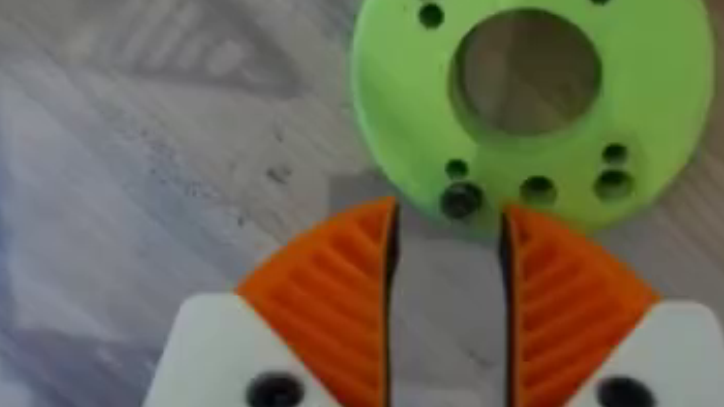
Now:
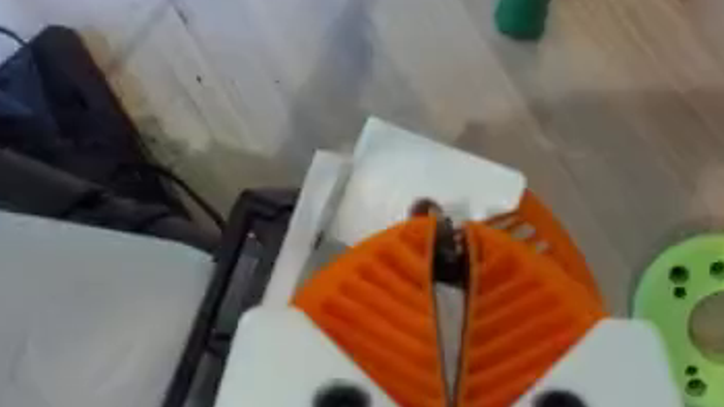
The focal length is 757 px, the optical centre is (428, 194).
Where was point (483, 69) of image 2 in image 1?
out of view
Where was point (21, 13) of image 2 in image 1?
out of view
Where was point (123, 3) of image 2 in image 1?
out of view
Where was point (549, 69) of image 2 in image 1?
out of view
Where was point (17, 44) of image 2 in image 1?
out of view
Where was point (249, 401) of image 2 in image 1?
on the gripper
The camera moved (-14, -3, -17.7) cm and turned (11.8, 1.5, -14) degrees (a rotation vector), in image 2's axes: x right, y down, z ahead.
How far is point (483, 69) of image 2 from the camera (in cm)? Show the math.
Same point in image 1: out of view, so can't triangulate
Estimated depth ~ 40.0 cm
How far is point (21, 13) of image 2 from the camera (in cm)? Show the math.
Same point in image 1: out of view, so can't triangulate
Estimated depth ~ 45.1 cm
